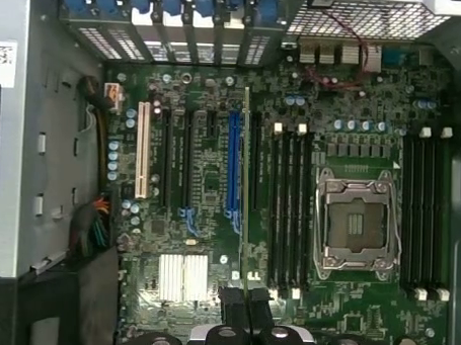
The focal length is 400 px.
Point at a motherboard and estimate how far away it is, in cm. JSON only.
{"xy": [253, 177], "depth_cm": 36.5}
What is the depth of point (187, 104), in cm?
37.4
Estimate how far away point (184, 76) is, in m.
0.373
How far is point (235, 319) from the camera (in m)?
0.115
